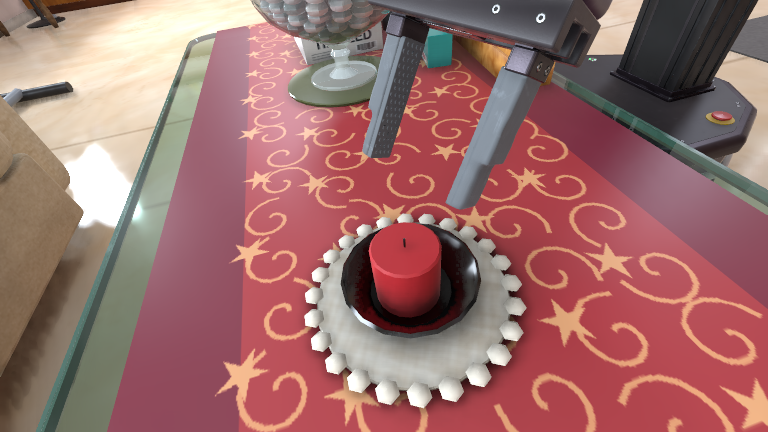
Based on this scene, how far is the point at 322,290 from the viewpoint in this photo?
273 millimetres

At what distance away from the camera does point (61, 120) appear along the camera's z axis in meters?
1.675

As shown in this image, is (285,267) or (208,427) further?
(285,267)

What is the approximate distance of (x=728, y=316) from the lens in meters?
0.231

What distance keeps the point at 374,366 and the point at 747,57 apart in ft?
6.945

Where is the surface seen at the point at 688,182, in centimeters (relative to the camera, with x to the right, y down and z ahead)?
(28.8, -3.2, 32.4)

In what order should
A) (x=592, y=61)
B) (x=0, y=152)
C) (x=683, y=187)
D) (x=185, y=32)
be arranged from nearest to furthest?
(x=683, y=187) → (x=0, y=152) → (x=592, y=61) → (x=185, y=32)

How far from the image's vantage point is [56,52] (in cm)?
257.1

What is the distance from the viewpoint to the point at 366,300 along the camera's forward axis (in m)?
0.249

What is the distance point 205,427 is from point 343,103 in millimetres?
415

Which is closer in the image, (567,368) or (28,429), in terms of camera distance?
(567,368)

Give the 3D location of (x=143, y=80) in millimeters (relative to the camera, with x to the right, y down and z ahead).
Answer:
(-1375, -774, 1962)

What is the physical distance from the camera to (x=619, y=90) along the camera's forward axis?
84.0 centimetres

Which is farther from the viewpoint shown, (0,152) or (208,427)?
(0,152)

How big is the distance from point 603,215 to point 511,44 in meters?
0.210

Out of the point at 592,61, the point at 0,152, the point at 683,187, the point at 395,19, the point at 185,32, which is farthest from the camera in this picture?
the point at 185,32

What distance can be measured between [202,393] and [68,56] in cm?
334.4

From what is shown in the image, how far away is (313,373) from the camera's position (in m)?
0.231

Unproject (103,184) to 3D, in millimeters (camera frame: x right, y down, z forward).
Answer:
(-1011, -113, 1237)

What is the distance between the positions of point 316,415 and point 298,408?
0.042 feet

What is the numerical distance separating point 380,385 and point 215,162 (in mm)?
346

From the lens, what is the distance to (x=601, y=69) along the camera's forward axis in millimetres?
930

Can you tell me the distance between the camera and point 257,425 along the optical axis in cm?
21.1
